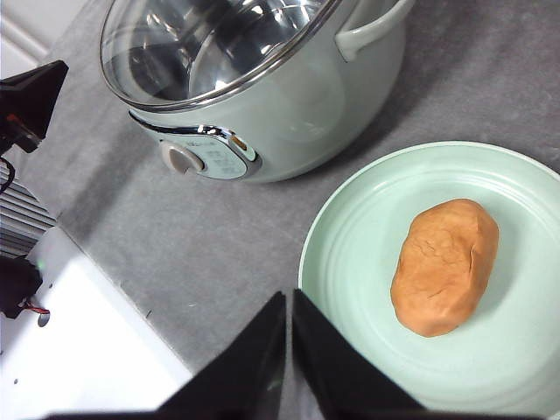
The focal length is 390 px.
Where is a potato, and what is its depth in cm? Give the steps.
Position in the image: (450, 247)
Edge pixels: (423, 335), (464, 200)
Span in the image = √((464 - 423)² + (335 - 200)²) = 141 px
Physical span ≈ 8.8 cm
Distance from the camera = focal length × physical span / span in the image = 390 × 8.8 / 141 = 24.3 cm
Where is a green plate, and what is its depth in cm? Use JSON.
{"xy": [496, 365], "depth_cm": 24.8}
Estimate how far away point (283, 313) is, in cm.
10.9
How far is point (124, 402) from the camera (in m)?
0.361
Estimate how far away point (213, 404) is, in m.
0.068
